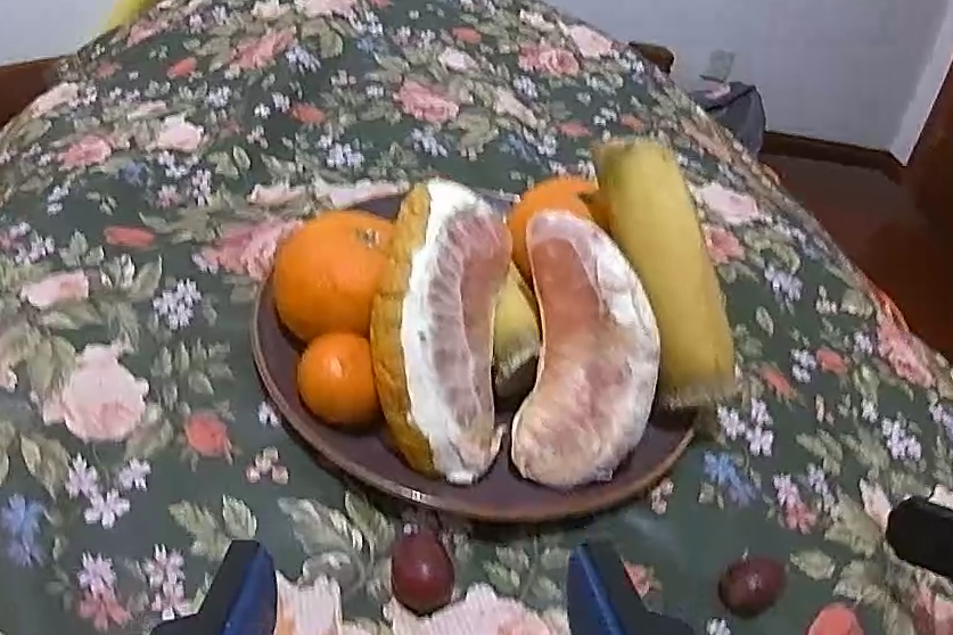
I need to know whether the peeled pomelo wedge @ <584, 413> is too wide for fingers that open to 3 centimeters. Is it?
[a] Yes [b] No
a

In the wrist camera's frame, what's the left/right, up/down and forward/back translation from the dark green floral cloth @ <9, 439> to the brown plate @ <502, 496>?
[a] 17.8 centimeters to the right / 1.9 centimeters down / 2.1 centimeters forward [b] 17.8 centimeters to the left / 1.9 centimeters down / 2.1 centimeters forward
a

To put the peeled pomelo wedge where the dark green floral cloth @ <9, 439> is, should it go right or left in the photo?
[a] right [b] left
b

